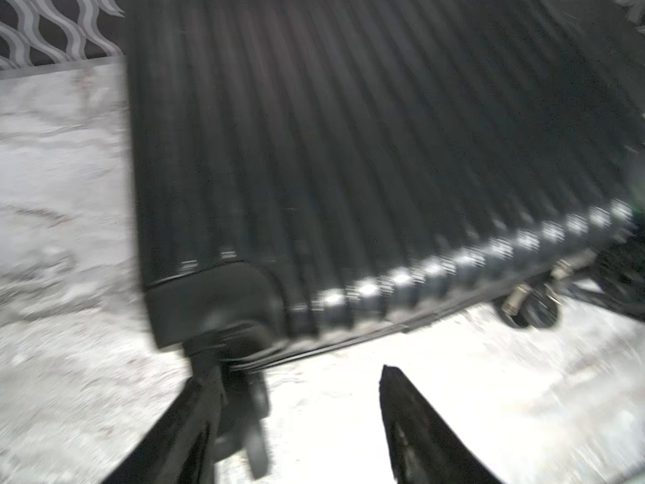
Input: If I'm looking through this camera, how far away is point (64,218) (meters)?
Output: 0.354
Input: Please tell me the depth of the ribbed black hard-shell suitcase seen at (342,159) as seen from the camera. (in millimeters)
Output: 174
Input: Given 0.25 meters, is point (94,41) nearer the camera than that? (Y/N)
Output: N
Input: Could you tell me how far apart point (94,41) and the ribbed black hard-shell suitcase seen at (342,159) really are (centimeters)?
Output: 53.4
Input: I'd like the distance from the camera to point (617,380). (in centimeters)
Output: 40.1
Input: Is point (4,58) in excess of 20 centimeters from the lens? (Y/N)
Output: Y
